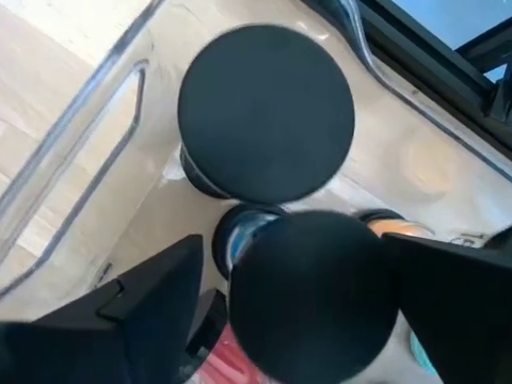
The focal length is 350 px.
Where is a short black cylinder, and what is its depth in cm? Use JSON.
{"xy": [313, 280], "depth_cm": 8.8}
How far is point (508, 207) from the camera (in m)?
0.23
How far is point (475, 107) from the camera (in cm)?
20.2
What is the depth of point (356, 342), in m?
0.09
